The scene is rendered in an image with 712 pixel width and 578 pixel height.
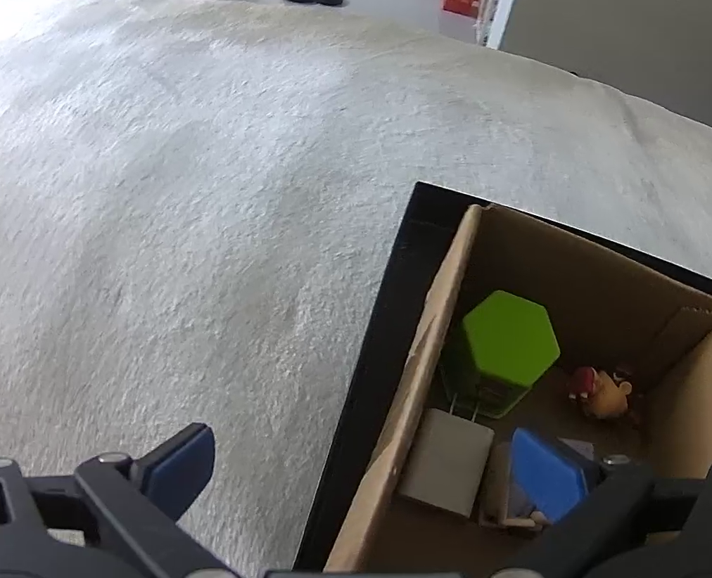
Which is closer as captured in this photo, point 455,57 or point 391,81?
point 391,81

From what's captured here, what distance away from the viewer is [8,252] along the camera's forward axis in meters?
0.312

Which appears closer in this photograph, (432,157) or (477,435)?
(477,435)

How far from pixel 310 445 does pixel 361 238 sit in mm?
157

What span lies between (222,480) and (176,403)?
50 millimetres

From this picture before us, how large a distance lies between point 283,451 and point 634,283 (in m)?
0.199

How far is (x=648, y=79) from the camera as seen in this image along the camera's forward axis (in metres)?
1.396

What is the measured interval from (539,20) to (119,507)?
5.425 ft

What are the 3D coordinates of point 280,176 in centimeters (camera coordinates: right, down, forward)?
(-5.8, -8.7, 39.5)

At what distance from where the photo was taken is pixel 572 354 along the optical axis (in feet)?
0.938

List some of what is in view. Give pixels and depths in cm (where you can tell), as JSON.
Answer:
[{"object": "small red-and-tan figurine", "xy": [601, 392], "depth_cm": 26.0}, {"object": "black tray", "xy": [372, 364], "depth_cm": 27.9}, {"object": "pale bedspread", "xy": [126, 202], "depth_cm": 35.7}, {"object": "open cardboard box", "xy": [421, 357]}, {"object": "green hexagonal block", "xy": [506, 339], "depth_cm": 24.0}, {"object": "grey block", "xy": [446, 463], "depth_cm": 23.4}]

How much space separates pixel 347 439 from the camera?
24.4 cm

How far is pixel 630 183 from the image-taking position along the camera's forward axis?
1.588 feet

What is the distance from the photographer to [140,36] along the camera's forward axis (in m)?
0.560

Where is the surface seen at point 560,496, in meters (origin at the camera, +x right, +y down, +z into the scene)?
(0.045, 0.045, 0.102)

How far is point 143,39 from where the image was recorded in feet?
1.823

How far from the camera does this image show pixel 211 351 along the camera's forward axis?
28.5cm

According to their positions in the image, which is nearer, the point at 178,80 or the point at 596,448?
the point at 596,448
